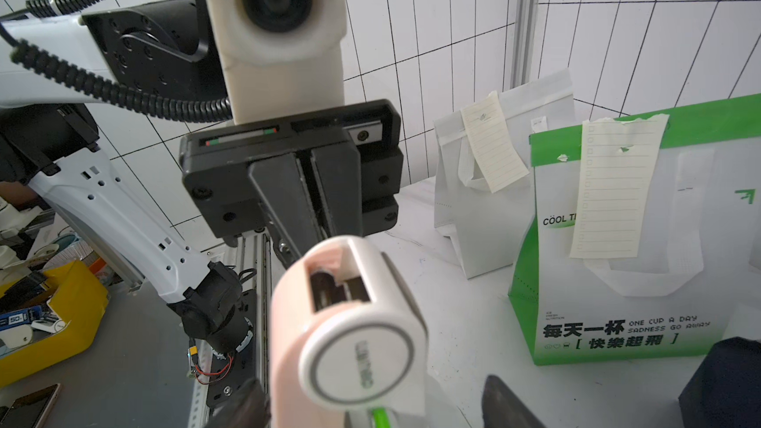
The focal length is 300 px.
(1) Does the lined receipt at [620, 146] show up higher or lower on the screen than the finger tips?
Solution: higher
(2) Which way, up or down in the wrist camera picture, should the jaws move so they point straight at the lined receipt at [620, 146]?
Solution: up
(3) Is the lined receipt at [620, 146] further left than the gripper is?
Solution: no
